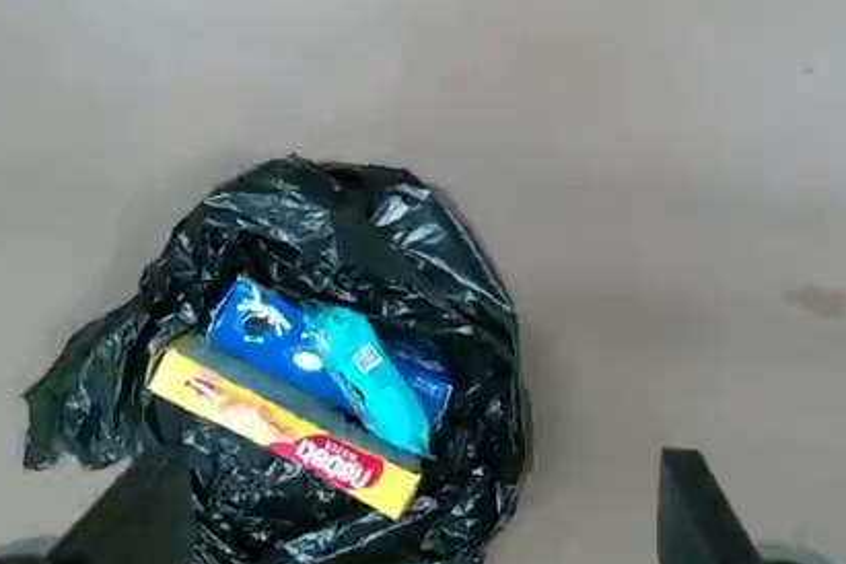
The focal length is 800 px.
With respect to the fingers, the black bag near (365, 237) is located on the left.
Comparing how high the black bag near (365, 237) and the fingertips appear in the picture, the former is higher.
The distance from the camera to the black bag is 540 millimeters.
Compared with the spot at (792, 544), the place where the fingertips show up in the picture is higher.
